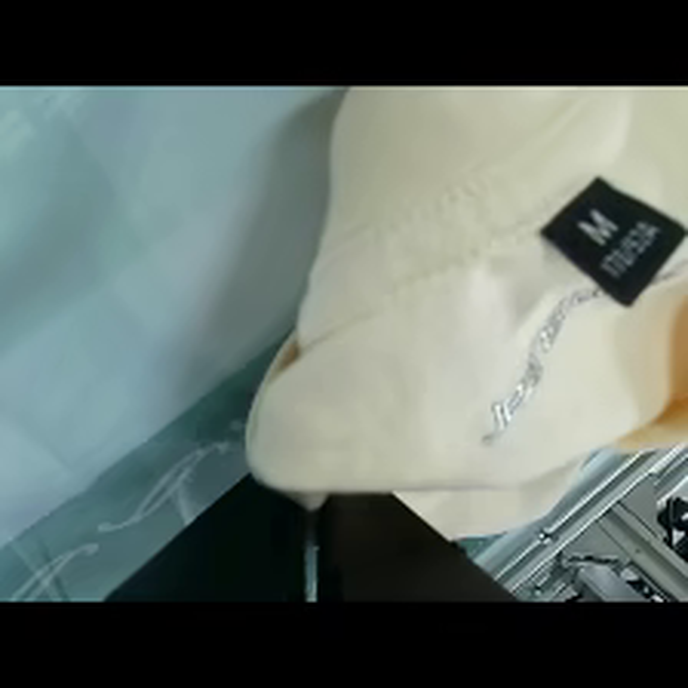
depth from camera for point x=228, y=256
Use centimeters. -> 13.5 cm.
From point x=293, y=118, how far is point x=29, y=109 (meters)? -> 0.043 m.
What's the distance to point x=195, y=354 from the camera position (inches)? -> 5.8 in.
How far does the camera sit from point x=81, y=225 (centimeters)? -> 11.2 cm.
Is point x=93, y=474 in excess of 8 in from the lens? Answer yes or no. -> No.
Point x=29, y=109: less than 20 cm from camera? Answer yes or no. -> Yes.
